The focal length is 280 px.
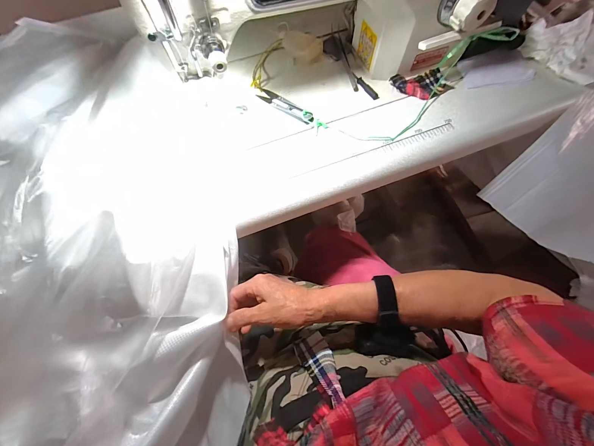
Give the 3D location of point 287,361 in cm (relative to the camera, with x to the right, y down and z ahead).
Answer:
(-1.3, 18.4, 36.7)

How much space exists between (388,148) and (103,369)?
1.375 ft

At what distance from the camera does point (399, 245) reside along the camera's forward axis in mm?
886

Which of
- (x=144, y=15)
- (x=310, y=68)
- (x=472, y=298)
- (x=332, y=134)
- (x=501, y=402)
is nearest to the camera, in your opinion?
(x=501, y=402)

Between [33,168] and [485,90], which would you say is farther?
[485,90]

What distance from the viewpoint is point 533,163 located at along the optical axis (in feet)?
1.392

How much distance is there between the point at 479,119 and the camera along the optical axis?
0.399 metres

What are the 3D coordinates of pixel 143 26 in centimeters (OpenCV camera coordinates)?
(-14.3, -18.3, 25.7)

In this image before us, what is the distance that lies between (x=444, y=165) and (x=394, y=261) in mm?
429

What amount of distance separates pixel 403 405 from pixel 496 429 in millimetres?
63

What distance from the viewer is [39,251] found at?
0.940 ft

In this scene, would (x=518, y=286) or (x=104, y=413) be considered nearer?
(x=104, y=413)

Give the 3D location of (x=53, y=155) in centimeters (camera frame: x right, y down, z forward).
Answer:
(-26.9, -7.5, 30.4)

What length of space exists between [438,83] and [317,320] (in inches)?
14.93

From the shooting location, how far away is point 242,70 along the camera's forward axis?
0.435m

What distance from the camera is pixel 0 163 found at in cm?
30.6

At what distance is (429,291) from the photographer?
30.3 cm

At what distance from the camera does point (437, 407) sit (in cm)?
21.8

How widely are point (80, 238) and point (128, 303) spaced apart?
8.2cm

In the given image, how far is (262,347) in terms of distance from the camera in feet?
1.472

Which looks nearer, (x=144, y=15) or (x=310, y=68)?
(x=144, y=15)

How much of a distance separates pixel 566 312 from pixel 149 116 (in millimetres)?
489

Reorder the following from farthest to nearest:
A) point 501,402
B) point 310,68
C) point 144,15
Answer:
point 310,68 > point 144,15 > point 501,402
